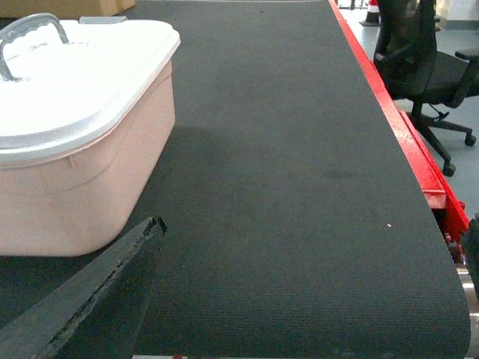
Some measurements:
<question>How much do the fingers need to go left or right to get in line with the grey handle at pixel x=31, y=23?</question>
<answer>26.6 cm left.</answer>
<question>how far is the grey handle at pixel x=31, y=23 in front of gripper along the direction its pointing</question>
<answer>Approximately 31.2 cm.</answer>
